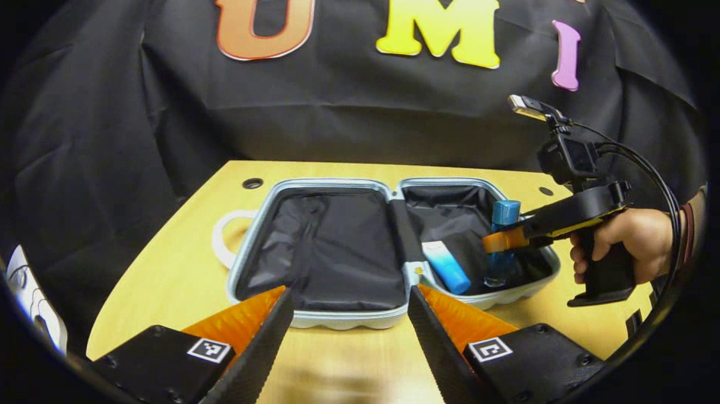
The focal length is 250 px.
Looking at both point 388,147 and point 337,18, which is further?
point 388,147

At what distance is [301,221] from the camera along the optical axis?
36.3 centimetres

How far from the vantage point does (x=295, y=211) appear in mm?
383

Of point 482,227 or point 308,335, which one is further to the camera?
point 482,227

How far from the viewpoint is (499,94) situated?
514mm

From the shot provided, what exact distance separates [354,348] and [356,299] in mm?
71

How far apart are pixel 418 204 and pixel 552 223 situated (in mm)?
295

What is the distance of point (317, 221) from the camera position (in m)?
0.366

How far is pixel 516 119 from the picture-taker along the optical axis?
0.559 m

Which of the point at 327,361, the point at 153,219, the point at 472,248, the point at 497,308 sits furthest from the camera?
the point at 153,219

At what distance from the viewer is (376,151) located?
62.9cm

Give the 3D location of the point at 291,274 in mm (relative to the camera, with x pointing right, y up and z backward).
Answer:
(-82, -100, -270)

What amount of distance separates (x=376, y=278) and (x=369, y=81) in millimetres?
491

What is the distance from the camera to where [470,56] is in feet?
1.492

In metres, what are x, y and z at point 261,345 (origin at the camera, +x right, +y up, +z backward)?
(-0.043, -0.073, -0.083)

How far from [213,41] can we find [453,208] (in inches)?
30.14

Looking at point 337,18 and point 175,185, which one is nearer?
point 337,18

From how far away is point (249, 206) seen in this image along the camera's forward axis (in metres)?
0.442

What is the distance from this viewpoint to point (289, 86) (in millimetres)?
510

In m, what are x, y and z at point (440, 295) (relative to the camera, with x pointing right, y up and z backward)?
(0.047, -0.064, -0.128)

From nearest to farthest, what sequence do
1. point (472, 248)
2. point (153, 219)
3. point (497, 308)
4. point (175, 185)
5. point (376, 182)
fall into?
point (497, 308) < point (472, 248) < point (376, 182) < point (153, 219) < point (175, 185)

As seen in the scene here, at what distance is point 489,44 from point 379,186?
0.523 metres

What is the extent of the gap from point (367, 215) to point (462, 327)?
292 millimetres
